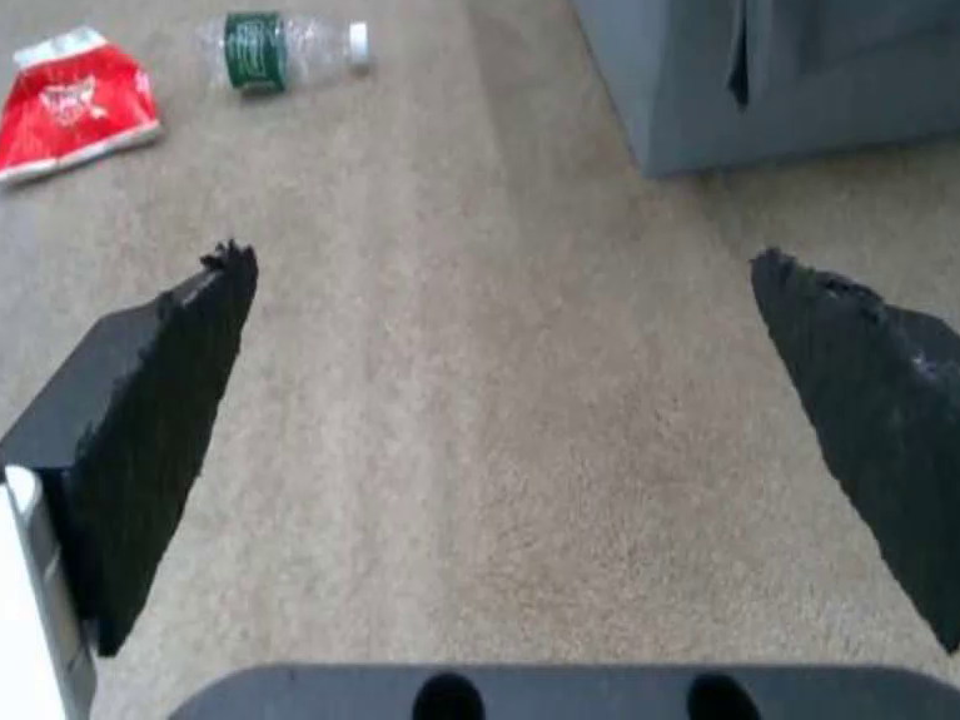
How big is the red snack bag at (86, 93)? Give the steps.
Physical size: about 14.9 cm
Edges: (0, 121), (146, 74)
Size in the image = sqrt((146 - 0)^2 + (121 - 74)^2) = 153 px
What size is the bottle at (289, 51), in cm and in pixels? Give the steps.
Physical size: about 17.2 cm
Edges: (204, 51), (369, 51)
Size in the image = 369 - 204 = 165 px
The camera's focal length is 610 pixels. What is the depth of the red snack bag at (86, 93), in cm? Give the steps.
Distance = focal length * physical size / size in the image = 610 * 14.9 / 153 = 59.4 cm
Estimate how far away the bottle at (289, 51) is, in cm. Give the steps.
Distance = focal length * physical size / size in the image = 610 * 17.2 / 165 = 63.6 cm
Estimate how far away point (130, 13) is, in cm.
81.1
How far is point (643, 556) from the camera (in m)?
0.360
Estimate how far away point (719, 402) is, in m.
0.412
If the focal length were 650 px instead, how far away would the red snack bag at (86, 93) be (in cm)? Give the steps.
Distance = focal length * physical size / size in the image = 650 * 14.9 / 153 = 63.3 cm
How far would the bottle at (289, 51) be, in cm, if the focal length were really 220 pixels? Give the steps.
Distance = focal length * physical size / size in the image = 220 * 17.2 / 165 = 22.9 cm
